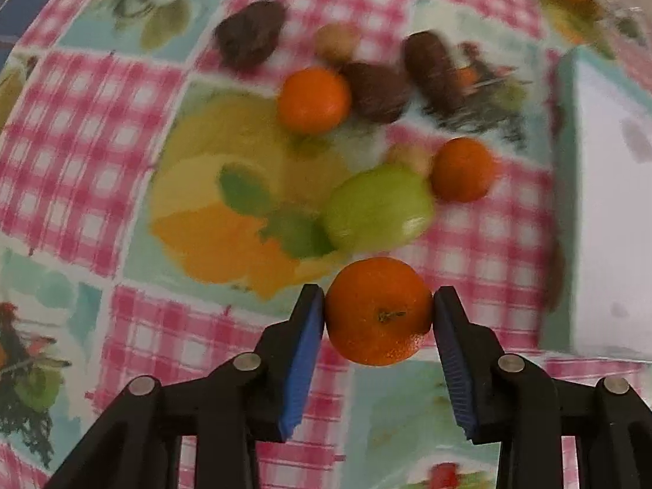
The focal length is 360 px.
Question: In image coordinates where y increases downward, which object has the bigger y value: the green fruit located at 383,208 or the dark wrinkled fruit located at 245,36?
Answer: the green fruit

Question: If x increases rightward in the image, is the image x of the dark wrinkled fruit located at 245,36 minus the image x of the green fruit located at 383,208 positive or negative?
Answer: negative

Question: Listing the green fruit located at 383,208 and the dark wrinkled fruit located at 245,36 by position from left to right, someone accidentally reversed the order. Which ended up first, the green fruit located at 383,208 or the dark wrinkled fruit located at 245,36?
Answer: the green fruit

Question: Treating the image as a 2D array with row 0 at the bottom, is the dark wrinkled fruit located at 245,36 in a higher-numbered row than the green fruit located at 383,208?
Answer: yes

